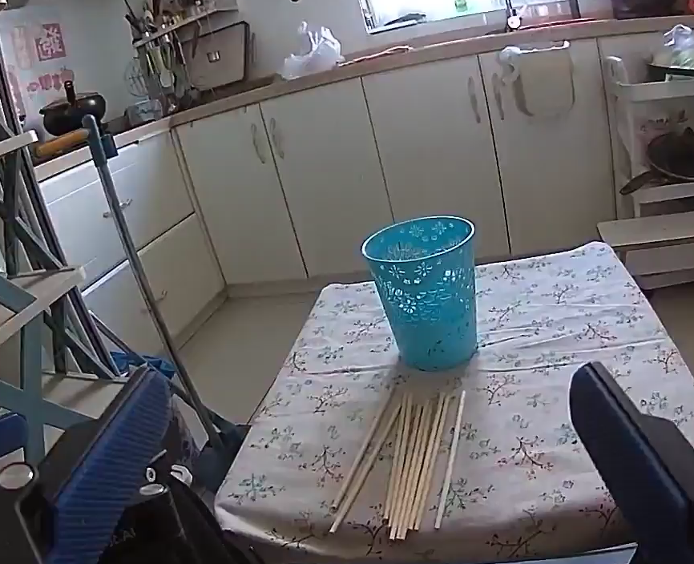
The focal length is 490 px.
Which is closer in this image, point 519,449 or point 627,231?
point 519,449

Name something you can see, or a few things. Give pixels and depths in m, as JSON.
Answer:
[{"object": "cup", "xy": [427, 292], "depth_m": 0.546}, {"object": "chopsticks", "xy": [415, 460], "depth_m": 0.468}, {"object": "table", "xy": [532, 419], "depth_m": 0.474}]

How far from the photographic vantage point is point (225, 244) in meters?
1.907

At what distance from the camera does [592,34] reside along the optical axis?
1.185 meters

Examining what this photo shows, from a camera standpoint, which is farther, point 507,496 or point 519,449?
point 519,449

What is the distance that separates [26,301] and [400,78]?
1287mm

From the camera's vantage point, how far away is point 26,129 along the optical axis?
161.5 cm

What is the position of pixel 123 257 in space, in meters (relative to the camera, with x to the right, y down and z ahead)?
(-0.719, -0.066, 1.476)

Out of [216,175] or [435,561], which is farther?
[216,175]

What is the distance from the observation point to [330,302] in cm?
83.2

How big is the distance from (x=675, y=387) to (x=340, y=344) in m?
0.451

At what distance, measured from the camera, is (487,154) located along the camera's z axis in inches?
57.46

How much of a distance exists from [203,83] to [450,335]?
1.869 meters

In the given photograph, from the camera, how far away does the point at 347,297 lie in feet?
2.750

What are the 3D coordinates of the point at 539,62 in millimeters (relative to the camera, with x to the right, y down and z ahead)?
(518, -583, 1161)

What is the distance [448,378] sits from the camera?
1.911 ft

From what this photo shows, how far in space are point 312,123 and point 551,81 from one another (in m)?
0.779

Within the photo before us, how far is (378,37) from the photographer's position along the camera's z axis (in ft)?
6.151
